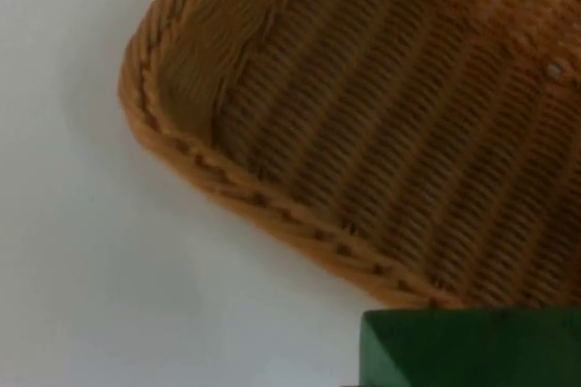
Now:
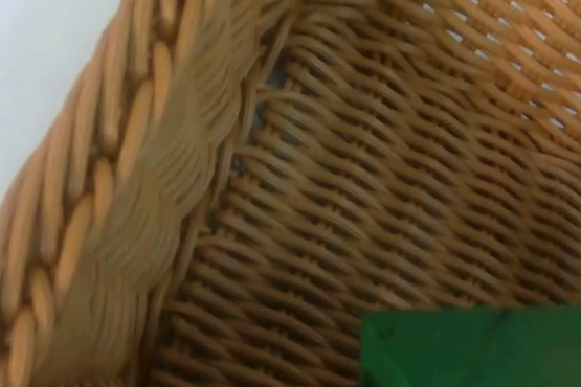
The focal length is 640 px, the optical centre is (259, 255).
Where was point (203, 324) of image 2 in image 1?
[247, 102]
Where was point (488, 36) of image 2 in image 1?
out of view
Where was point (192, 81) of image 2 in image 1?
out of view
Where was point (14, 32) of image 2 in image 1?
out of view
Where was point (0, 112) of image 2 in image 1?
out of view
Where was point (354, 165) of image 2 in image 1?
[345, 30]
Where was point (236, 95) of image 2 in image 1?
out of view
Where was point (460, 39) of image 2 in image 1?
out of view
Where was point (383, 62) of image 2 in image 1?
out of view
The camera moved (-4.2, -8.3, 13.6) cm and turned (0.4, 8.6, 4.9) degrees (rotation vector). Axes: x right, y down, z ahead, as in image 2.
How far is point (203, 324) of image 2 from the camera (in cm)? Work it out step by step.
Match in image 1: (247, 102)
Lens distortion: small
Corrected for the turn = (247, 102) rotated by (-0.4, -8.6, -4.9) degrees = (137, 110)
Parallax in y = 110 - 324 = -214 px
Pixels from centre = 110 - 255 = -145 px
Depth = (focal length · move down - pixels from centre · move ahead) / parallax = (640 · (-8.3) - (-145) · 13.6) / (-214) = (-5312 - (-1972)) / (-214) = -3340 / (-214) = 15.6 cm
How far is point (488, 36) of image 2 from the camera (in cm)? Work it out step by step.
Match in image 1: out of view, so can't triangulate
Estimated depth ≈ 18.7 cm
